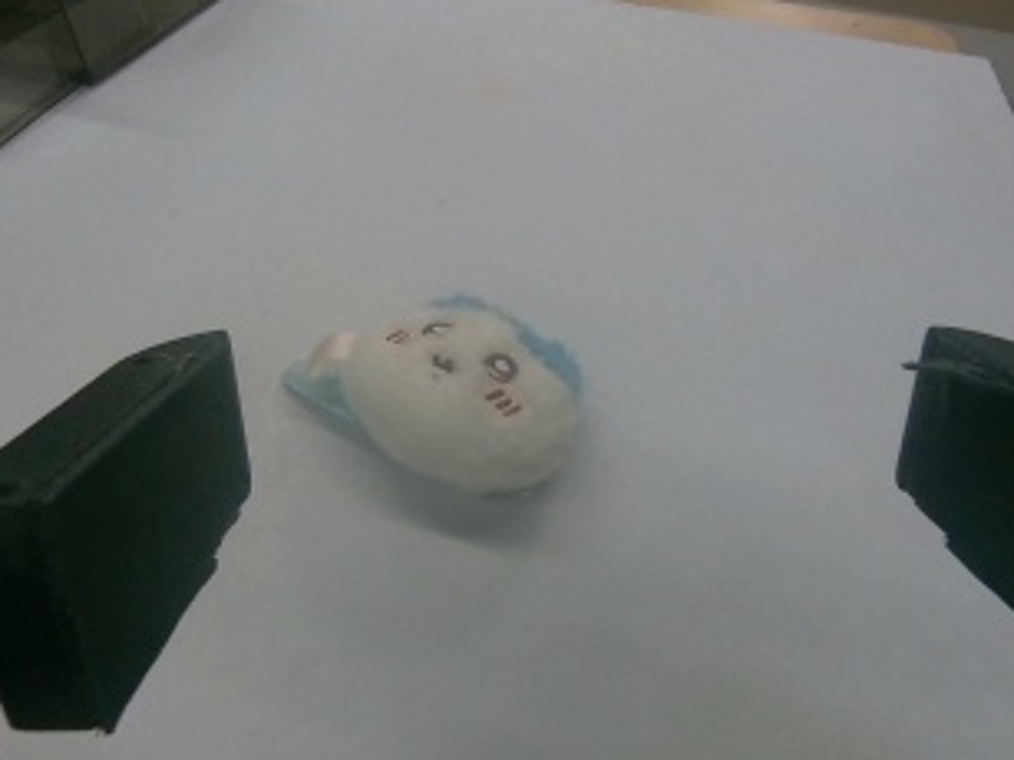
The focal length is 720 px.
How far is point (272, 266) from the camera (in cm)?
24.8
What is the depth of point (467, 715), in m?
0.15
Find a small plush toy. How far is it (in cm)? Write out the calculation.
Location: (457, 388)
Edges: (363, 335), (567, 457)
Apparent size = √((567 - 363)² + (457 - 335)²) = 238 px
Real size ≈ 6.3 cm
Distance = focal length · real size / apparent size = 720 · 6.3 / 238 = 19.1 cm
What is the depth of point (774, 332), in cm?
24.0
